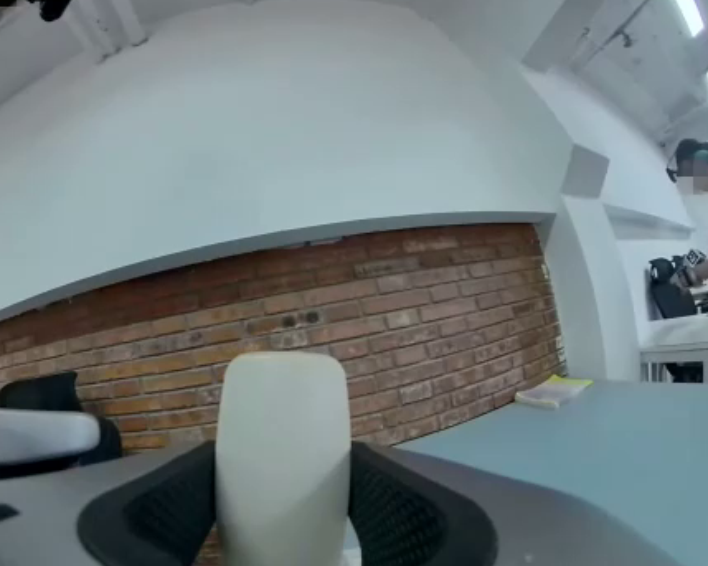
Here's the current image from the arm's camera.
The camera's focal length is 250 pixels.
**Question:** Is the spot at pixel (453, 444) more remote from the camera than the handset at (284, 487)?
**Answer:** yes

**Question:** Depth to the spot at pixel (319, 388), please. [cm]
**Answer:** It's 8.8 cm away.

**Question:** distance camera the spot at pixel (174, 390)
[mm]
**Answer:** Close to 561 mm.

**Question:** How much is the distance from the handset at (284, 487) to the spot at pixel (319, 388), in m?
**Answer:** They're about 0.038 m apart.

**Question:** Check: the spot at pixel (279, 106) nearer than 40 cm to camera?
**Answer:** no

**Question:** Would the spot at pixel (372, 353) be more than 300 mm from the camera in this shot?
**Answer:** yes

